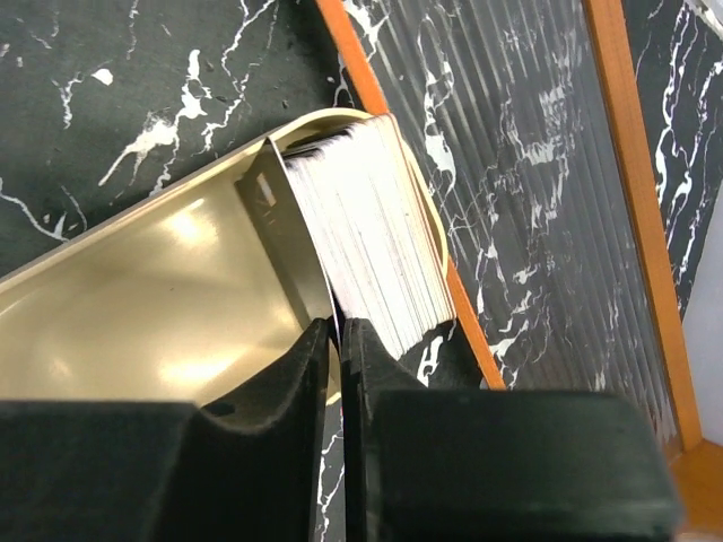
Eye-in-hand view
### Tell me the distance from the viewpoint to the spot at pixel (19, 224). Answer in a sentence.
That's 0.155 m.

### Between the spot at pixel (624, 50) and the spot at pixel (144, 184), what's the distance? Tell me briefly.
Around 0.300 m.

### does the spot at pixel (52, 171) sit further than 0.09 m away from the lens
yep

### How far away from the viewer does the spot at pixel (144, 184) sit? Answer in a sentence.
The camera is 0.172 m from the spot at pixel (144, 184).

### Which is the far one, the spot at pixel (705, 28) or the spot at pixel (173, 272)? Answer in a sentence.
I think the spot at pixel (705, 28).

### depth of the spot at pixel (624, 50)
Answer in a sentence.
I'd estimate 0.285 m.

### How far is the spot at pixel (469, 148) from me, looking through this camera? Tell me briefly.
Estimated at 0.250 m.

